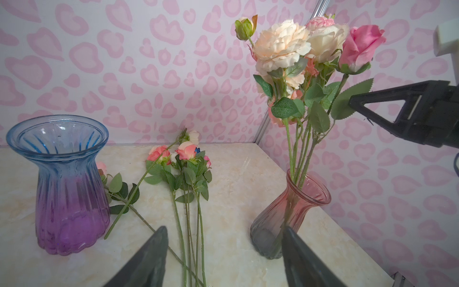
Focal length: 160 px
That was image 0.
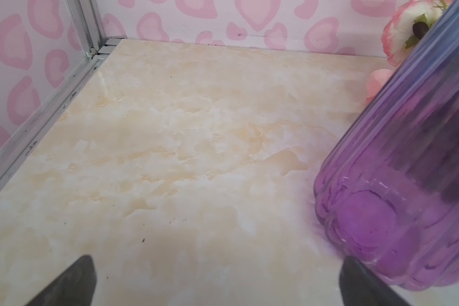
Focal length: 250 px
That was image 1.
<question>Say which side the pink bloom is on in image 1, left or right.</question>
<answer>right</answer>
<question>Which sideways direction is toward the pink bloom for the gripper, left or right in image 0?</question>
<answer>right</answer>
